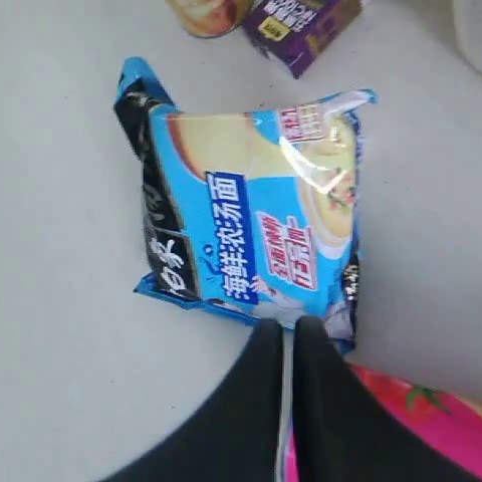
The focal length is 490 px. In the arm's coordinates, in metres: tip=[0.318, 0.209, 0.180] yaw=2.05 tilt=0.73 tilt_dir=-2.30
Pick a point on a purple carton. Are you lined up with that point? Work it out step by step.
Purple carton: at (291, 30)
Spot straight below the gripper: (367, 370)
Offset right in the image ≈ -0.048 m
Offset up in the image ≈ 0.229 m
Image right, in the arm's axes = (cos(yaw), sin(yaw)) = (cos(2.05), sin(2.05)) = (-0.461, 0.887)
Image up, in the arm's axes = (-sin(yaw), cos(yaw)) = (-0.887, -0.461)
Move = offset right × image right + offset up × image up = -0.048 × (-0.461, 0.887) + 0.229 × (-0.887, -0.461) = (-0.181, -0.148) m
New position = tip + move = (0.318, 0.209) + (-0.181, -0.148) = (0.137, 0.061) m
Distance to move = √((-0.181)² + (-0.148)²) = 0.234 m
Lined up (within 0.02 m)? 0.234 ≥ 0.02, so no
